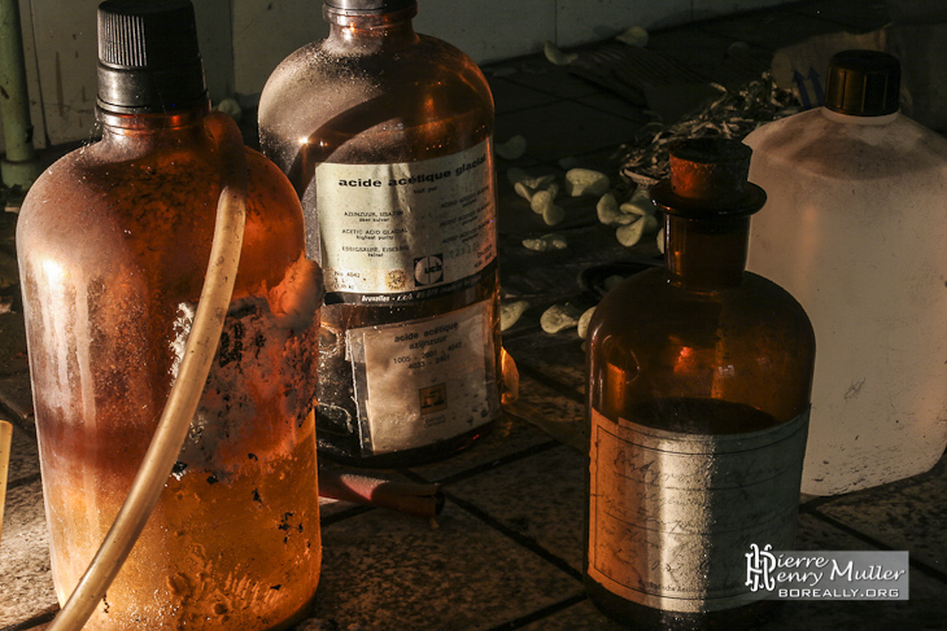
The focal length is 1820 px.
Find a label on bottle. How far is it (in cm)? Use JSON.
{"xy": [689, 511], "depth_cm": 72.0}
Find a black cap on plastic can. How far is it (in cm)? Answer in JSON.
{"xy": [863, 83], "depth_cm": 79.6}
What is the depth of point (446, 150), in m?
0.841
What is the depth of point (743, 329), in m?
0.720
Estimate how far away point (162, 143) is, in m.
0.697
